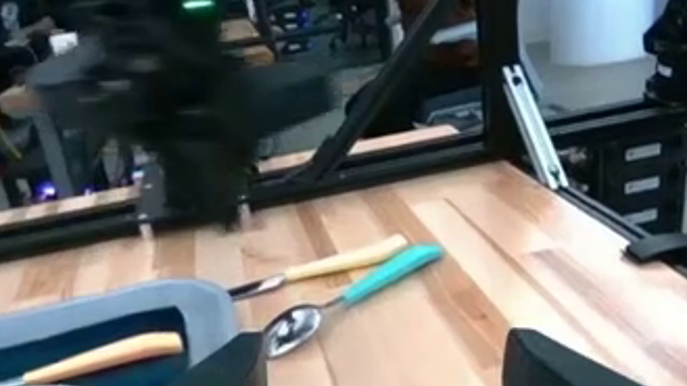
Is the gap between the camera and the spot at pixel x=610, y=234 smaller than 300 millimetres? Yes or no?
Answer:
No
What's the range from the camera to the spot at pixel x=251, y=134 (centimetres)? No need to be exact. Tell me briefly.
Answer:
Seen from the camera, the spot at pixel x=251, y=134 lies at a depth of 33 centimetres.
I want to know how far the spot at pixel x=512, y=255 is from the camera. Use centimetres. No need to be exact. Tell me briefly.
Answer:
The distance from the camera to the spot at pixel x=512, y=255 is 57 centimetres.
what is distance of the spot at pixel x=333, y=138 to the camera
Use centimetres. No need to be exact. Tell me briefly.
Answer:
The spot at pixel x=333, y=138 has a depth from the camera of 77 centimetres.
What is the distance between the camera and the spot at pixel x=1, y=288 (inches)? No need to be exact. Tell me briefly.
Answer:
The spot at pixel x=1, y=288 appears at a camera distance of 26 inches.
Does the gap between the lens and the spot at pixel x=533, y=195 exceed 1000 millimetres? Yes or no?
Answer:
No
